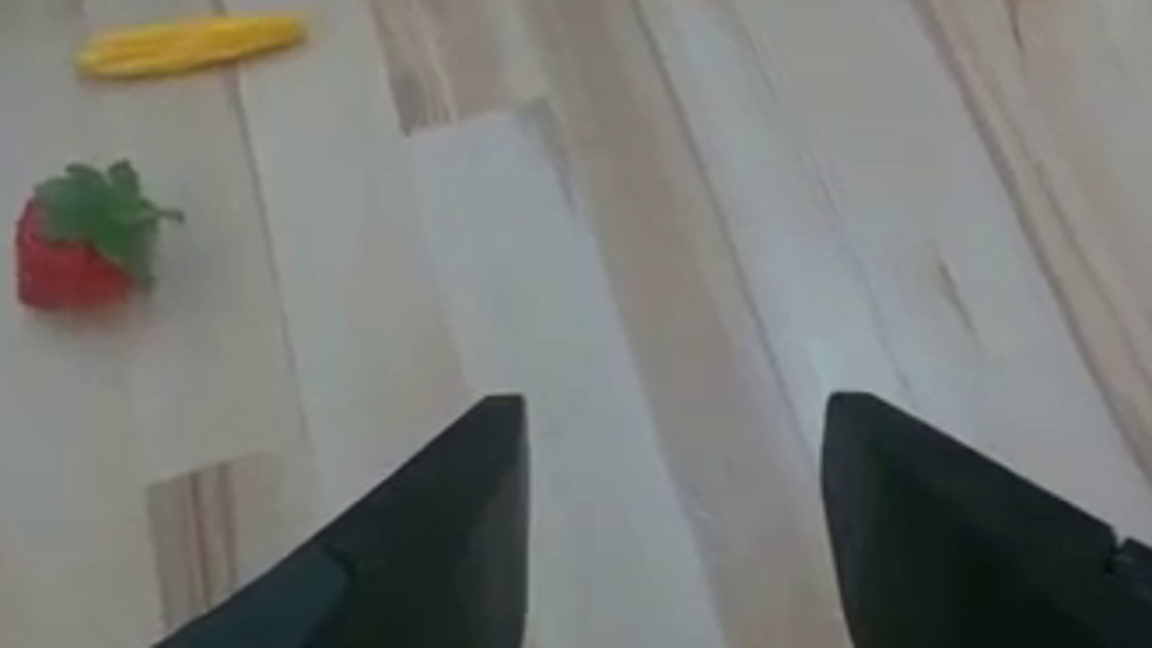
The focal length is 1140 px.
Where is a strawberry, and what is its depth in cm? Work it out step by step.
Location: (89, 218)
Endpoints: (92, 168), (103, 307)
Apparent size = sqrt((103 - 92)^2 + (307 - 168)^2) = 139 px
Actual size ≈ 3.8 cm
Distance = focal length * actual size / apparent size = 1140 * 3.8 / 139 = 31.2 cm
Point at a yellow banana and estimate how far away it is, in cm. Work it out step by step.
Location: (166, 47)
Endpoints: (78, 63), (303, 26)
Apparent size = sqrt((303 - 78)^2 + (63 - 26)^2) = 228 px
Actual size ≈ 6.8 cm
Distance = focal length * actual size / apparent size = 1140 * 6.8 / 228 = 34.0 cm
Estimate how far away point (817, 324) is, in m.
0.303
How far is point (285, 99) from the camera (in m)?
0.339
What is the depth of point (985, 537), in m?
0.074
